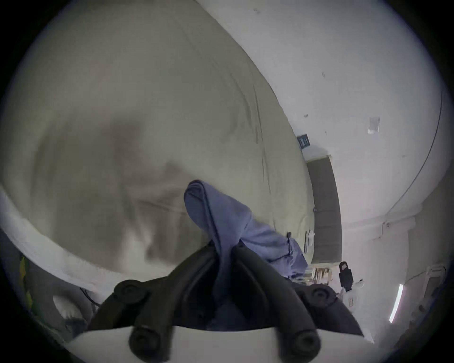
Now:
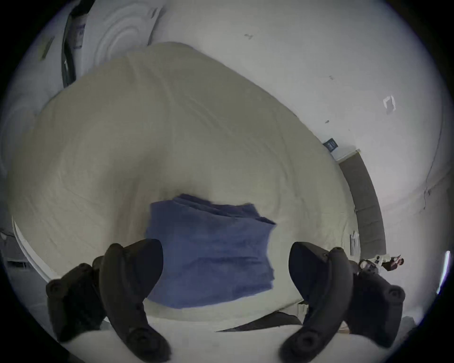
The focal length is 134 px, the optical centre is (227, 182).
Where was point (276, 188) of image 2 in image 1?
[231, 113]
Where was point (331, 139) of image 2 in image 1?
[305, 135]
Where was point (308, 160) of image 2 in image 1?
[277, 129]
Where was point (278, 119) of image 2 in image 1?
[257, 83]
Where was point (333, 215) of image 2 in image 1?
[292, 195]
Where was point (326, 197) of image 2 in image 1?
[289, 173]
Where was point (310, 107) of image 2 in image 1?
[294, 95]
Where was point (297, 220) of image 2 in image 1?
[251, 162]
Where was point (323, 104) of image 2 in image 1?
[308, 97]
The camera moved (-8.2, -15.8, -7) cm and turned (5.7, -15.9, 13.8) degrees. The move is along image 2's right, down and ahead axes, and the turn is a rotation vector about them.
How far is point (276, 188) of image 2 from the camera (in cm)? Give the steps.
Match in image 1: (231, 113)
Lens distortion: too large to triangulate
Depth by eye ≈ 36.0 cm
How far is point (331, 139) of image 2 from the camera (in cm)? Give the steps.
Match in image 1: (305, 135)
Lens distortion: too large to triangulate
Depth by eye ≈ 107.5 cm
